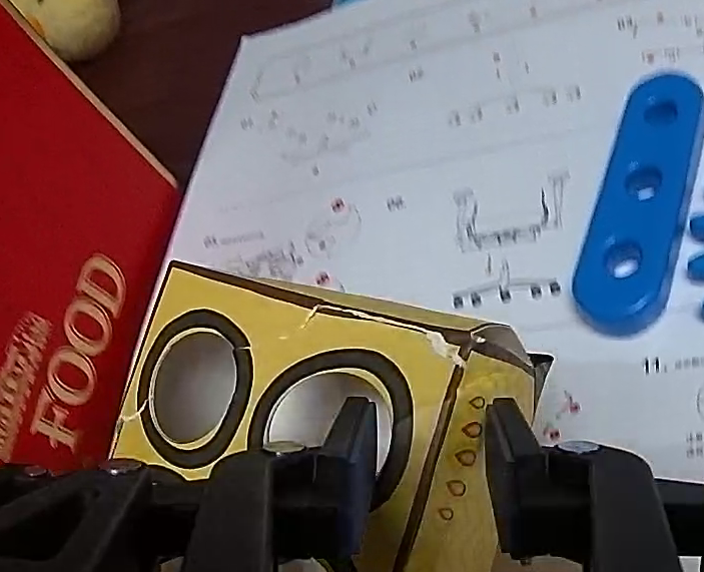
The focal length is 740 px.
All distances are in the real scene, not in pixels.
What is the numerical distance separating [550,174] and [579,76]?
0.067 m

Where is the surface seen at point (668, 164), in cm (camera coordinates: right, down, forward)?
(13.8, -5.2, 30.5)

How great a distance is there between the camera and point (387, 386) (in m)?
0.149

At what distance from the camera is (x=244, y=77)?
0.551 metres

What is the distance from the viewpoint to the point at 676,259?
295 mm

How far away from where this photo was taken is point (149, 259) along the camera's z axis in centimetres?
47.9

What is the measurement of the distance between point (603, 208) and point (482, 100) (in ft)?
0.416

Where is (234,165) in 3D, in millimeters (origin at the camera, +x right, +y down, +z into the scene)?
(-80, -80, 499)

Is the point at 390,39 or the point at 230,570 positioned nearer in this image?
the point at 230,570

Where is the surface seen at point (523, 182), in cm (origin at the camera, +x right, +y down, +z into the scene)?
(8.6, -5.2, 36.7)

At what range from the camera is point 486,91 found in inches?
16.24

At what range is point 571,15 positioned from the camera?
40.9 cm

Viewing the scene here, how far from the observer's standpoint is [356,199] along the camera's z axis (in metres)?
0.422

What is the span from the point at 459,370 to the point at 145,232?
371 millimetres

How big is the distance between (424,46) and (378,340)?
353mm

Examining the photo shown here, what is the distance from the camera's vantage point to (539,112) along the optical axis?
0.385 meters

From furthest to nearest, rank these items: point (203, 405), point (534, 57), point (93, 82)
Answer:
point (93, 82) > point (534, 57) > point (203, 405)

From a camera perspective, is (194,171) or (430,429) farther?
(194,171)

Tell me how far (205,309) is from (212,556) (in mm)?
109

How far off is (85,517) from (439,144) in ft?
1.165

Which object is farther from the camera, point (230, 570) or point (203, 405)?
point (203, 405)

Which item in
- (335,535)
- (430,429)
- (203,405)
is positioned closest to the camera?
(335,535)

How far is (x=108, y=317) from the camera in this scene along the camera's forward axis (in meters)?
0.444
